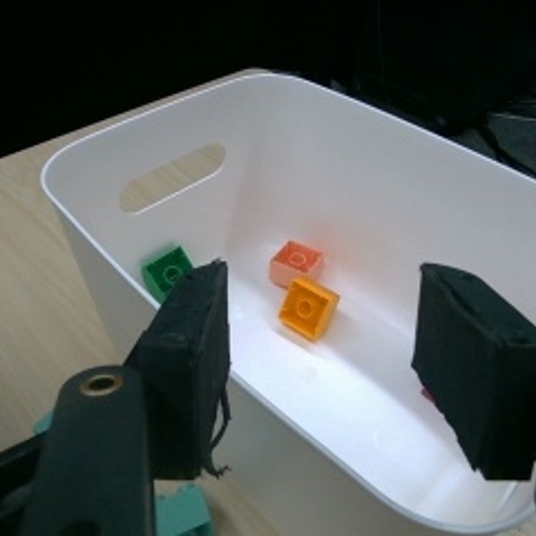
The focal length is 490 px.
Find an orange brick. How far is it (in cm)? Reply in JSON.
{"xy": [309, 307], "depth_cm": 34.1}
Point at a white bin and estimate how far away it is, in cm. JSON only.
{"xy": [523, 211], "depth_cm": 25.2}
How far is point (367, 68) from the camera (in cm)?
181.5
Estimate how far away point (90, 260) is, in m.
0.22
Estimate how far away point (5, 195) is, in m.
0.46
